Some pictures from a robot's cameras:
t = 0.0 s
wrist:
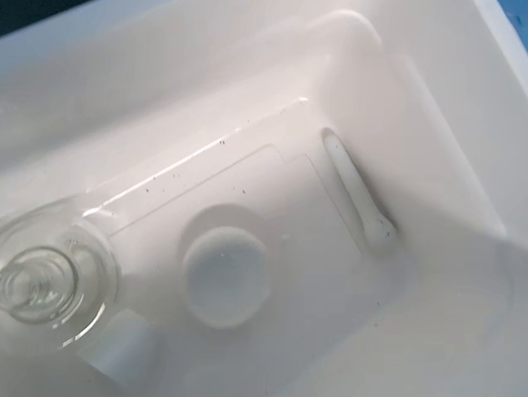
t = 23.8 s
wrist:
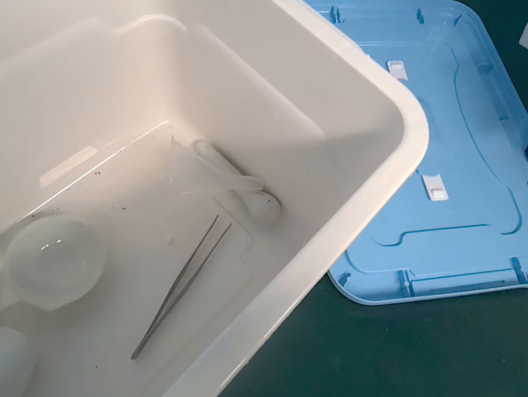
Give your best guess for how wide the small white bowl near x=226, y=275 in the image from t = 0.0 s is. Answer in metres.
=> Around 0.061 m
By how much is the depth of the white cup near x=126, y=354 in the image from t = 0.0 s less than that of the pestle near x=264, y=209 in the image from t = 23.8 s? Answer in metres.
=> 0.076 m
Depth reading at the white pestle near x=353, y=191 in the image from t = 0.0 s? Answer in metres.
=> Around 0.341 m
